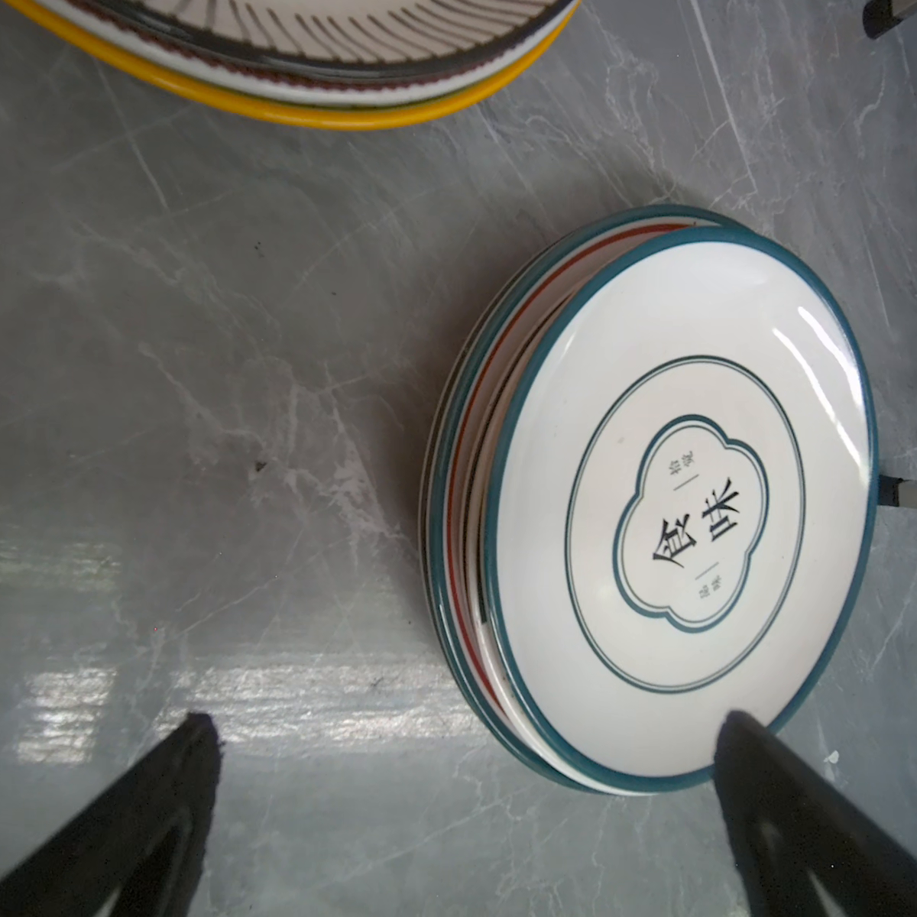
In the pointing direction, the distance still to close between the jaws and the top plate near (685, 482) is 4.0 inches.
Relative to the gripper, the top plate near (685, 482) is on the right.
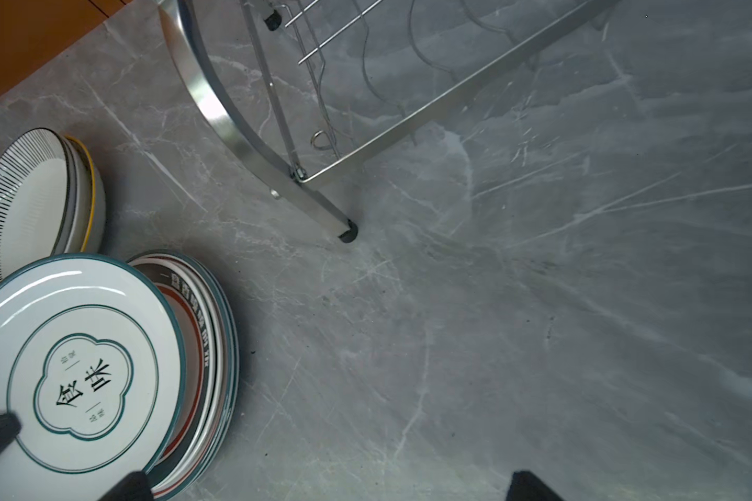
In the pointing direction, the distance still to close between the jaws and the dish rack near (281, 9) is 14.5 inches.
Relative to the gripper, the plate near (69, 349) is on the left.
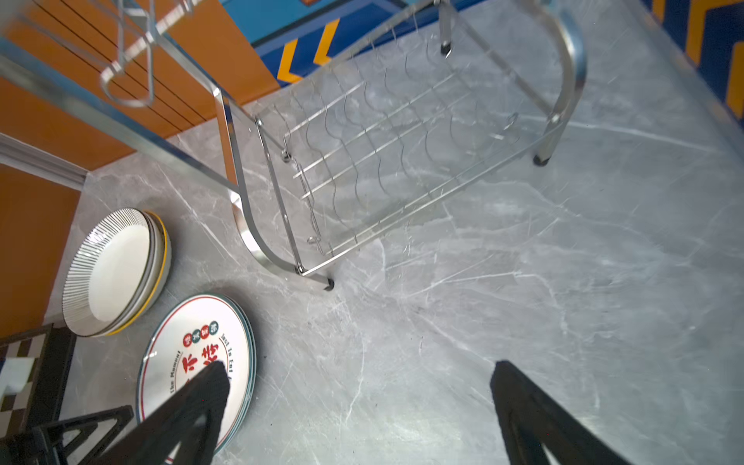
In the pointing direction, the distance still to close between the jaws and the dish rack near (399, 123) is 14.7 inches.
Relative to the gripper, the plate near (205, 333) is on the left.
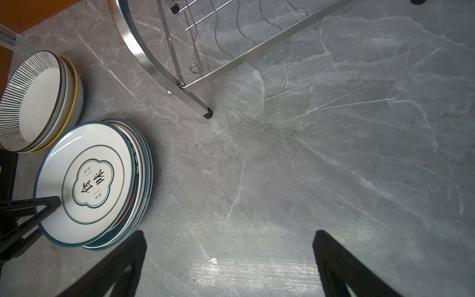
In the pointing direction, the distance still to close between the jaws and the dish rack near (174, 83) is 5.3 inches.
Relative to the gripper, the dish rack is on the left.
